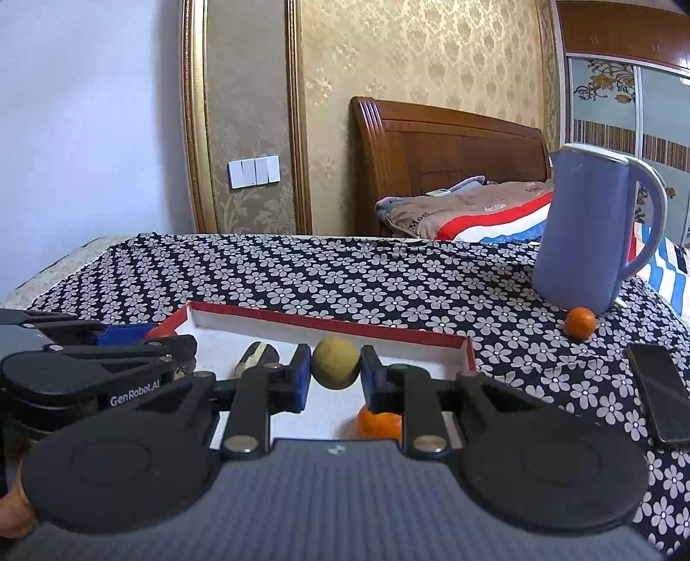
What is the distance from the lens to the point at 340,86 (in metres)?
1.117

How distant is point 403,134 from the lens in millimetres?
1244

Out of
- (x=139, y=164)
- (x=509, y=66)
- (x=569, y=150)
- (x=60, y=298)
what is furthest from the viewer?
(x=509, y=66)

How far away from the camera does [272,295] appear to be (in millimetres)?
449

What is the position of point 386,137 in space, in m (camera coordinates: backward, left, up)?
(-1.197, -0.202, 0.541)

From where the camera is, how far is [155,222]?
3.188 ft

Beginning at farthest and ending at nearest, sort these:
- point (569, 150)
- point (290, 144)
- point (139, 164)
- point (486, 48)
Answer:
point (486, 48) > point (290, 144) > point (139, 164) > point (569, 150)

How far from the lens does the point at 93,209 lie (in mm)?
821

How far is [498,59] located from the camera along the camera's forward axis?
1548 millimetres

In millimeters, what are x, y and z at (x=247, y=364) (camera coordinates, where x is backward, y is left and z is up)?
(-253, 73, -76)

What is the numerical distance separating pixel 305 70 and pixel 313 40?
137mm

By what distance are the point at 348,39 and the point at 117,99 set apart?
89.9cm

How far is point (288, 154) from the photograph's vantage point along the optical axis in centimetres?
106.5

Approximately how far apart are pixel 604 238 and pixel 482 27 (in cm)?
189.3

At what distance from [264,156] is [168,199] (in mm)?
362

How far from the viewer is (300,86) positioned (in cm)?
97.4

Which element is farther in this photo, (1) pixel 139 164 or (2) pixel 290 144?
(2) pixel 290 144

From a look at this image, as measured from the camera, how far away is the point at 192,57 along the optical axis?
0.749 m

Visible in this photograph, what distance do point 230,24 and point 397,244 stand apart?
2.988ft

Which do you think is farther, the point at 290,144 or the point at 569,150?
the point at 290,144

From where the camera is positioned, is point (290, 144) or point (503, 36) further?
point (503, 36)

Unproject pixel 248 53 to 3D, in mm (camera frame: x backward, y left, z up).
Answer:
(-854, 289, 725)

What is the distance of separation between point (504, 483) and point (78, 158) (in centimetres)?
117.0
